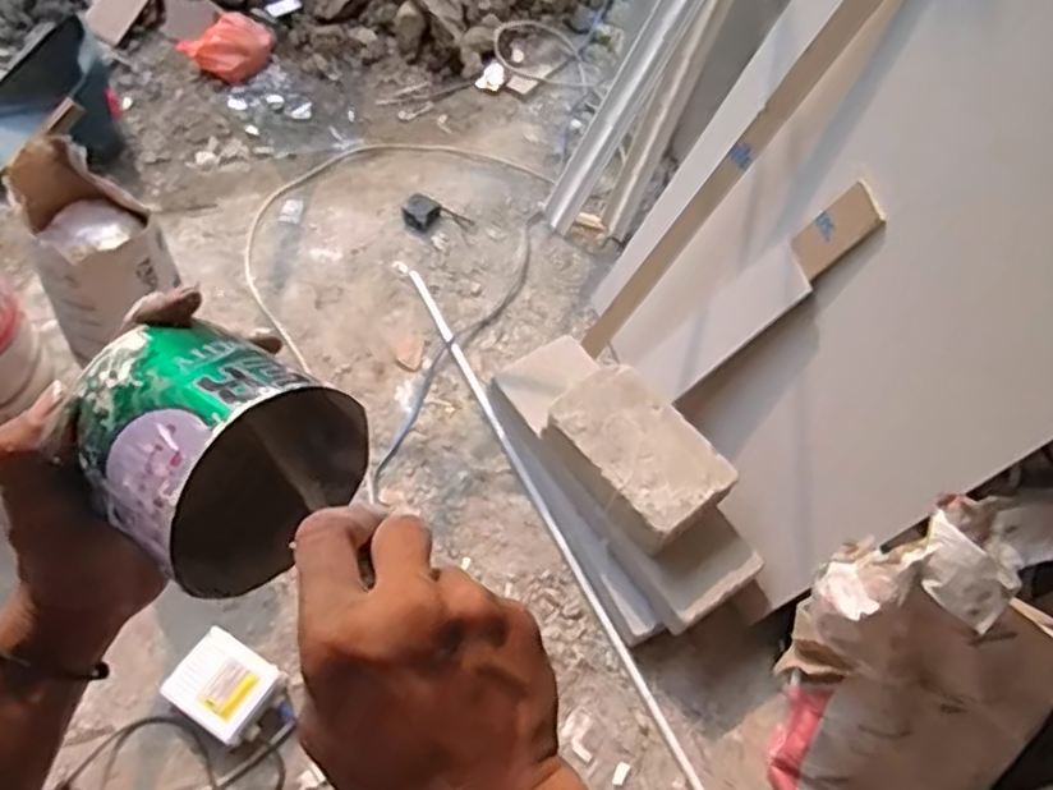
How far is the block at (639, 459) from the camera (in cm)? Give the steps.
Opposite edges: (571, 386), (699, 517)
Real size ~ 34.1 cm
Size in the image = sqrt((699 - 571)**2 + (517 - 386)**2) = 183 px
Focal length ~ 820 px
Depth = focal length * real size / size in the image = 820 * 34.1 / 183 = 152.8 cm
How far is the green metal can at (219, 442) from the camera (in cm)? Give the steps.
Opposite edges: (82, 373), (292, 565)
Real size ~ 12.3 cm
Size in the image = sqrt((292 - 82)**2 + (565 - 373)**2) = 285 px
Depth = focal length * real size / size in the image = 820 * 12.3 / 285 = 35.4 cm
